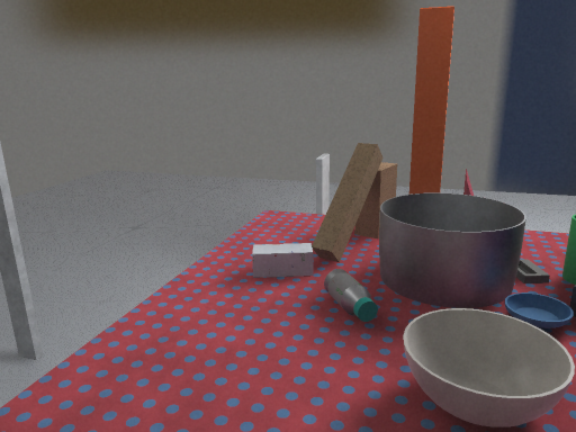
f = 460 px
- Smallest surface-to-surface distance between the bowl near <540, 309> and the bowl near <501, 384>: 4 inches
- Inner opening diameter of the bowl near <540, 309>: 3 inches
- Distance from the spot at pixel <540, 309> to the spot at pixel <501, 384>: 8 inches
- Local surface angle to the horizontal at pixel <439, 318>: 80 degrees
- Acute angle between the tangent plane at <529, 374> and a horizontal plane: 51 degrees
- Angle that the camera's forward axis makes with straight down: 73 degrees
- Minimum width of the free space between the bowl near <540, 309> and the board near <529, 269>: 3 inches
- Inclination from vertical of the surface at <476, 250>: 1 degree
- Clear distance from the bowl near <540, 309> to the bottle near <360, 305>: 7 inches
